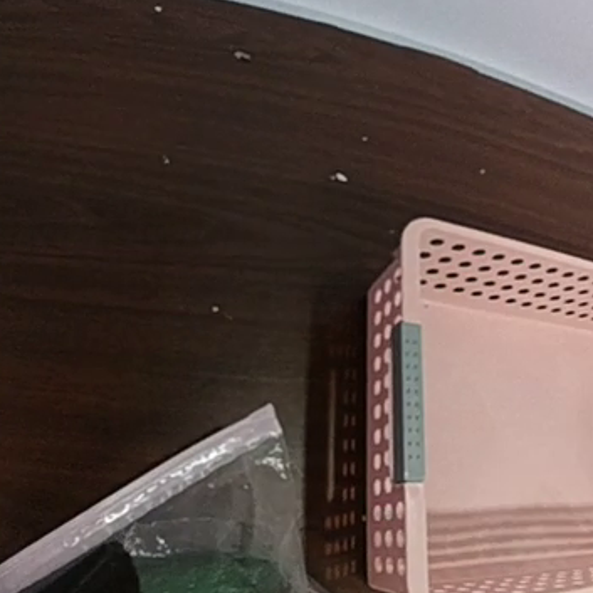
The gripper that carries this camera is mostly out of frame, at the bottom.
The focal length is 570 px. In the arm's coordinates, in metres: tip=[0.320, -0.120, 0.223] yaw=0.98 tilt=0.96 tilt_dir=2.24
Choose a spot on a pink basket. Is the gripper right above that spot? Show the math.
Pink basket: at (550, 427)
Where the gripper would land: (221, 562)
Error right in the picture ~ 0.238 m
Error up in the picture ~ 0.096 m
Picture right, in the arm's axes = (cos(yaw), sin(yaw)) = (cos(0.98), sin(0.98)) = (0.557, 0.830)
Picture up, in the arm's axes = (-sin(yaw), cos(yaw)) = (-0.830, 0.557)
Move = error right * picture right + error up * picture up = 0.238 * (0.557, 0.830) + 0.096 * (-0.830, 0.557) = (0.053, 0.251) m
New position = tip + move = (0.320, -0.120) + (0.053, 0.251) = (0.373, 0.131) m
Distance to move = sqrt(0.053**2 + 0.251**2) = 0.257 m
Lined up (within 0.02 m)? 0.257 >= 0.02, so no
